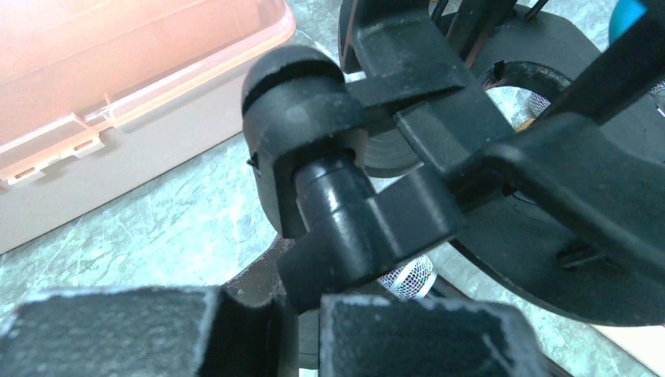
Prompt: How far is the spot at [44, 227] from me, looking through this camera (centimetres)? Return JSON.
Response: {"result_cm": 31.9}

Prompt: How far is the spot at [340, 275] from me, looking through this camera (centimetres)? Return JSON.
Response: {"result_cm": 7.7}

Prompt: How far is the spot at [231, 161] from me, looking through this camera (centimetres)? Return JSON.
Response: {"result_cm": 36.0}

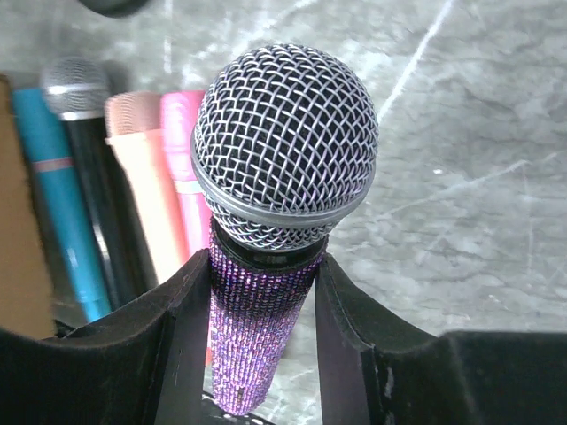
Prompt: How far is the spot at [354, 343] from me, looking through this camera (centimetres)? Return JSON.
Response: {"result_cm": 6.3}

Prompt: How far is the spot at [396, 181] from me, looking through this camera (centimetres)? Return JSON.
Response: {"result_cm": 25.0}

Prompt: How far is the spot at [46, 281] from me, looking through this camera (centimetres)? Return JSON.
Response: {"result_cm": 33.1}

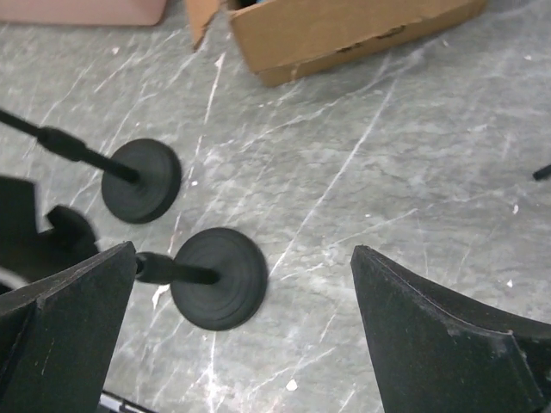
Prompt: How far is the spot at [140, 168] from me, looking through this camera (centimetres)? Return JSON.
Response: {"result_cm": 44.9}

Prompt: How far is the spot at [265, 375] from me, looking through this camera (centimetres)? Return JSON.
Response: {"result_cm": 37.1}

Prompt: How far is the spot at [383, 375] from me, looking through this camera (centimetres)? Return JSON.
Response: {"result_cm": 11.4}

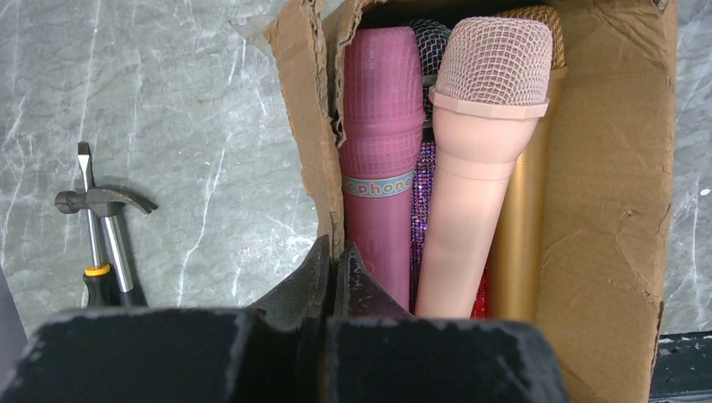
Prompt: How far is the spot at [656, 121] from me, looking through this camera (centimetres)? Return JSON.
Response: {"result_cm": 16.6}

Prompt: How far is the spot at [134, 29] from me, looking through this camera (centimetres)? Return JSON.
Response: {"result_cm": 25.7}

Prompt: How far is the spot at [291, 249] from me, looking through this camera (centimetres)? Return JSON.
Response: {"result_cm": 30.1}

